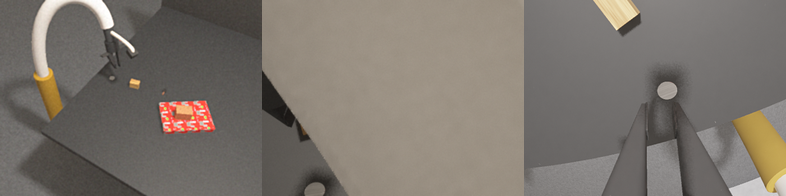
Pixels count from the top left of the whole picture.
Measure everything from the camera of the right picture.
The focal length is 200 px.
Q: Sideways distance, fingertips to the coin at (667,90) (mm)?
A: 13 mm to the right, more or less.
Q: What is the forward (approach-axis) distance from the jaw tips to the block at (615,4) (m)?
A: About 0.081 m along the axis.
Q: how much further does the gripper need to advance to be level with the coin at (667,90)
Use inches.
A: 2.9 in along the approach axis.
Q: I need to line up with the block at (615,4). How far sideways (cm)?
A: 3.9 cm to the left or so.
